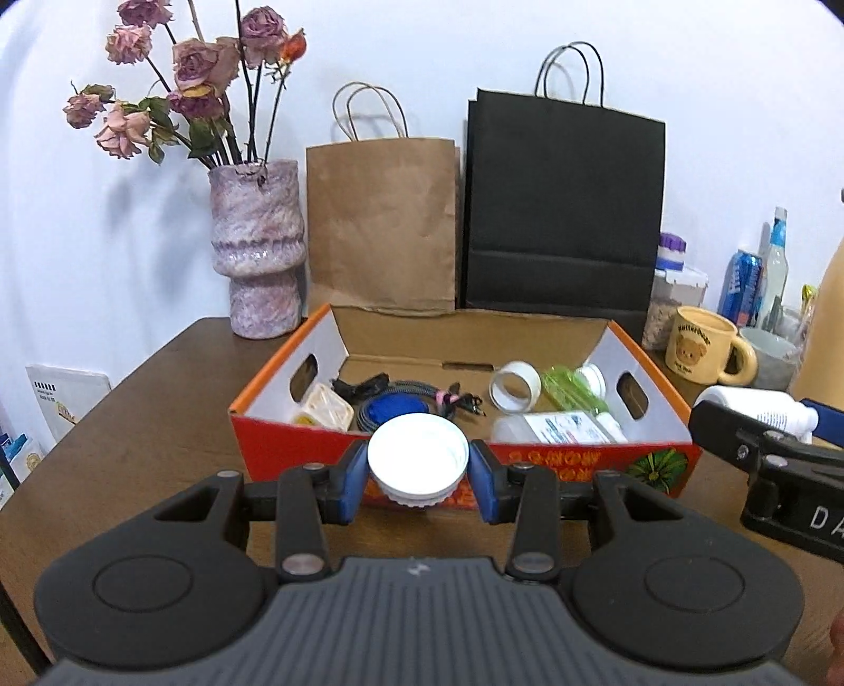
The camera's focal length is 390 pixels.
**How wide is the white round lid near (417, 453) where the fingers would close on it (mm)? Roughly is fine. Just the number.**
36

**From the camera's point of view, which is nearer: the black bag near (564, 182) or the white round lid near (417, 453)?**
white round lid

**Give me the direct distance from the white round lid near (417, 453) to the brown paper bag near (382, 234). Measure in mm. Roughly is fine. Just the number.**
409

